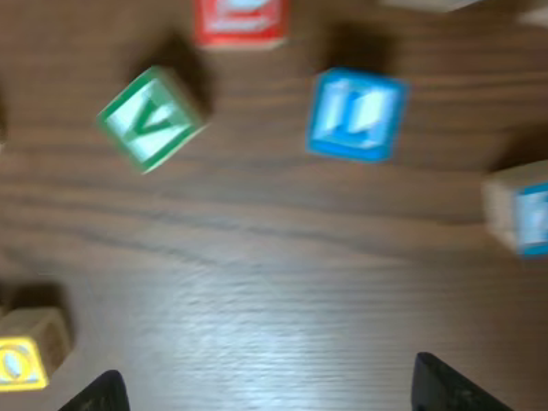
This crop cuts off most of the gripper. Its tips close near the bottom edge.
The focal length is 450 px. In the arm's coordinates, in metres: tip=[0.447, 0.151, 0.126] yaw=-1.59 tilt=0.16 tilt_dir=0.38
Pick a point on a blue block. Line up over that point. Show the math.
Blue block: at (360, 101)
Going straight down, the gripper lands at: (274, 234)
Offset right in the picture ~ 0.032 m
Offset up in the picture ~ 0.062 m
Picture right, in the arm's axes = (cos(yaw), sin(yaw)) = (cos(-1.59), sin(-1.59)) = (-0.019, -1.000)
Picture up, in the arm's axes = (-sin(yaw), cos(yaw)) = (1.000, -0.019)
Move = offset right * picture right + offset up * picture up = 0.032 * (-0.019, -1.000) + 0.062 * (1.000, -0.019) = (0.061, -0.033) m
Target = tip + move = (0.447, 0.151) + (0.061, -0.033) = (0.508, 0.118) m
Length of the move = sqrt(0.061**2 + (-0.033)**2) = 0.069 m
Lined up to begin with (within 0.02 m)? 0.069 >= 0.02, so no
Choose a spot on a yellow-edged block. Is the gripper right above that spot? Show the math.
Yellow-edged block: at (24, 347)
Going straight down, the gripper lands at: (274, 234)
Offset right in the picture ~ -0.120 m
Offset up in the picture ~ -0.052 m
Picture right, in the arm's axes = (cos(yaw), sin(yaw)) = (cos(-1.59), sin(-1.59)) = (-0.019, -1.000)
Picture up, in the arm's axes = (-sin(yaw), cos(yaw)) = (1.000, -0.019)
Move = offset right * picture right + offset up * picture up = -0.120 * (-0.019, -1.000) + (-0.052) * (1.000, -0.019) = (-0.050, 0.121) m
Target = tip + move = (0.447, 0.151) + (-0.050, 0.121) = (0.397, 0.272) m
Length of the move = sqrt((-0.050)**2 + 0.121**2) = 0.131 m
Lined up (within 0.02 m)? 0.131 >= 0.02, so no
